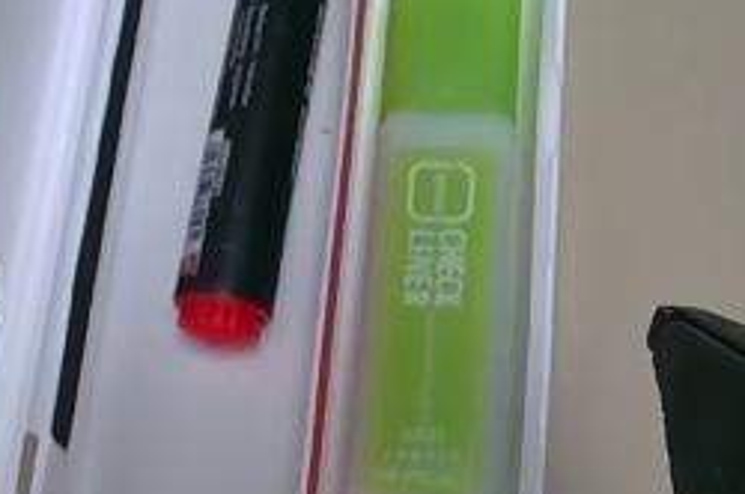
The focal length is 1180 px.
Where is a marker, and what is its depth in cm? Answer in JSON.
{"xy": [257, 58], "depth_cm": 22.6}
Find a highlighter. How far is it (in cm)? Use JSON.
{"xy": [439, 251], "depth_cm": 20.9}
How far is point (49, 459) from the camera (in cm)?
21.4
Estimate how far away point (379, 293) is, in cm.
21.0
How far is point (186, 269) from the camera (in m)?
0.216
